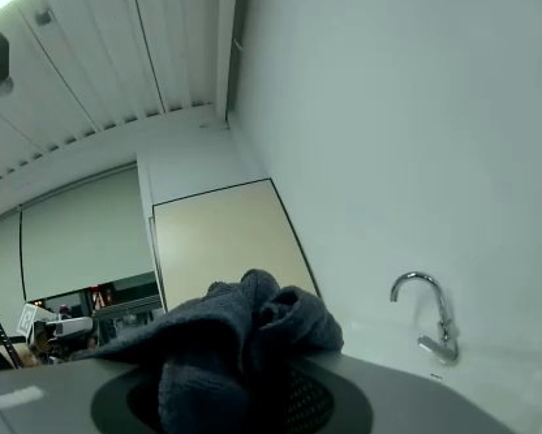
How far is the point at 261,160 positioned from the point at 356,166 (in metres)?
1.017

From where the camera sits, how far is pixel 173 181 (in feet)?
5.681

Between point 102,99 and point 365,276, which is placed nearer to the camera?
point 365,276

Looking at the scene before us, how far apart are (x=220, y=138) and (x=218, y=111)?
288 mm

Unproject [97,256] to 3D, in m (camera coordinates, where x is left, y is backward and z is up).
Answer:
(1.752, -1.511, -0.361)

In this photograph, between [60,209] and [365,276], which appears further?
[60,209]

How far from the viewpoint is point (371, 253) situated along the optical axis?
759 millimetres

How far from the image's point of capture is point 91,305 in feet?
4.659

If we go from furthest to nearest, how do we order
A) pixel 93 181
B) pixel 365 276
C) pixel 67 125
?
1. pixel 93 181
2. pixel 67 125
3. pixel 365 276

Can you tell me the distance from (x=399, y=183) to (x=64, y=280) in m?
2.750

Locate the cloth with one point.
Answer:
[235,362]

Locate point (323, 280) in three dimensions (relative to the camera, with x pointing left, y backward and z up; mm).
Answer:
(-322, -1139, -373)

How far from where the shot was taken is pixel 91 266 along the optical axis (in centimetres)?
146.3

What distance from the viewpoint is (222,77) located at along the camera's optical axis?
1.523 meters

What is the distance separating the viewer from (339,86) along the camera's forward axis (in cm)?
70.2

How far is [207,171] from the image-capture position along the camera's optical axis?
72.22 inches

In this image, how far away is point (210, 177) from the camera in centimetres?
181.3

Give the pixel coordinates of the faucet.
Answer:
(444, 352)

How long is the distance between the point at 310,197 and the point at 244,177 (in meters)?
0.940
